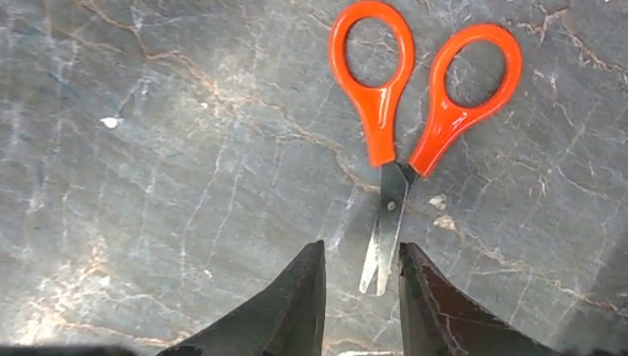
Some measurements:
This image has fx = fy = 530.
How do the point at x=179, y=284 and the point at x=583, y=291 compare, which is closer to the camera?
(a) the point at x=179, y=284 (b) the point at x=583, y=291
b
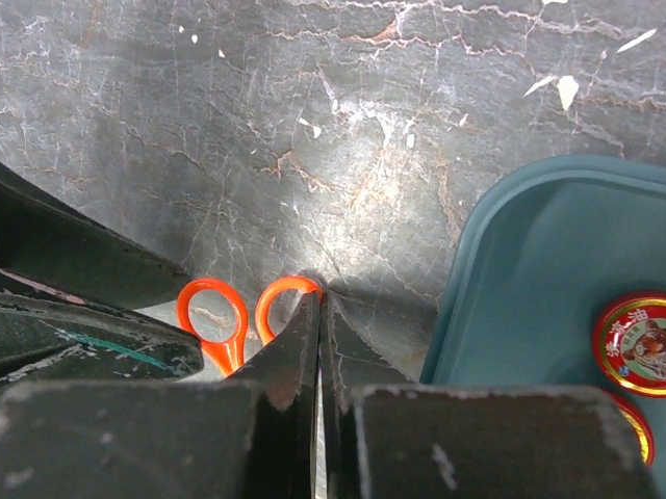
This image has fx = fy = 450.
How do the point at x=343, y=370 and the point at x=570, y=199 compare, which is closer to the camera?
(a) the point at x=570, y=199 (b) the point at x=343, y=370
b
